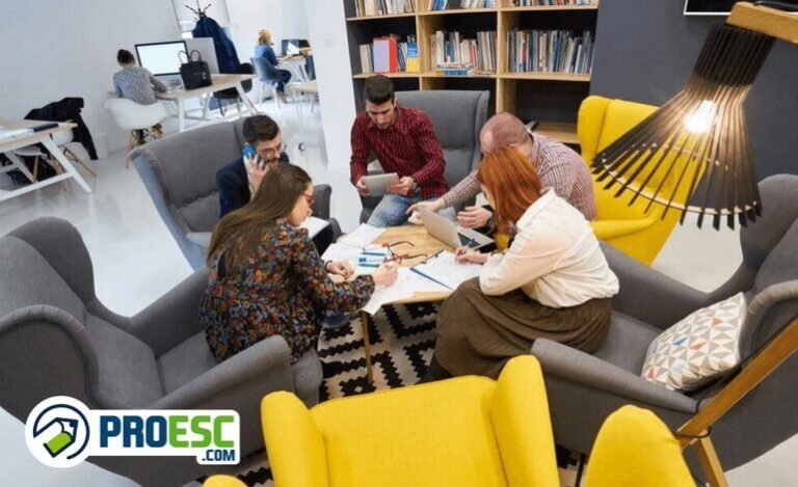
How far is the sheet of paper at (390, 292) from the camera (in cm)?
199.5
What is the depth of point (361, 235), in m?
2.49
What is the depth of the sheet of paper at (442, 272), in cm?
212.5
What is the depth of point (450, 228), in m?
2.35
